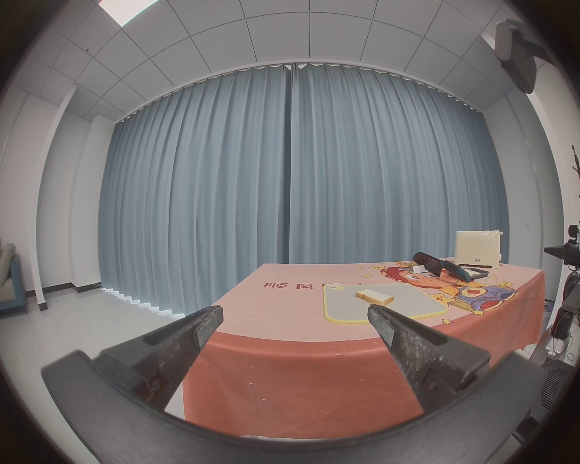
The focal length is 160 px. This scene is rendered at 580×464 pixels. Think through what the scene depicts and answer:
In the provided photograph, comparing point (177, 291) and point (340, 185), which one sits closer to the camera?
point (340, 185)

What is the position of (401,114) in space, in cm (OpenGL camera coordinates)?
(117.6, 123.7, -118.7)

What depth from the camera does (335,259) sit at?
4.084ft

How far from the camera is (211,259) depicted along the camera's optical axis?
1325 millimetres

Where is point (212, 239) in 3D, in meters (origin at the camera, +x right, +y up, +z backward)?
(-0.689, -0.058, -1.319)

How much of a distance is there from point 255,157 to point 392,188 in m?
1.23

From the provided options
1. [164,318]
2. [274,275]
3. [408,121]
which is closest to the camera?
[274,275]

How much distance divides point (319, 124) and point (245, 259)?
1377 mm

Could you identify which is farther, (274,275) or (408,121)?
(408,121)

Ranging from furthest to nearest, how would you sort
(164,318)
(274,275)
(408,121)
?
(164,318), (408,121), (274,275)

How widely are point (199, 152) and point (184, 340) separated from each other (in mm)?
1745

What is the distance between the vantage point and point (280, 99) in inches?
49.67

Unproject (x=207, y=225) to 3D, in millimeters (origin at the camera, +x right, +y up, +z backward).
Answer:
(-749, 67, -1345)

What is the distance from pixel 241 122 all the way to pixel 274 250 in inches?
48.68

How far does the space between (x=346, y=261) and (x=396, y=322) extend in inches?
49.37

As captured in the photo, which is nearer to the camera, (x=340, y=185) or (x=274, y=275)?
(x=274, y=275)

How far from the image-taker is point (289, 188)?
1255 mm

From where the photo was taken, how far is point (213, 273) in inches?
52.30

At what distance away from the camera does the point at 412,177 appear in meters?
1.19

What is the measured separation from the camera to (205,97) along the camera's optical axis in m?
1.35

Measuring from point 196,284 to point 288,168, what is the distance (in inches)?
54.38

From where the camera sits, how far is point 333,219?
49.11 inches

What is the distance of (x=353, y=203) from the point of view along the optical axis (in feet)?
4.02
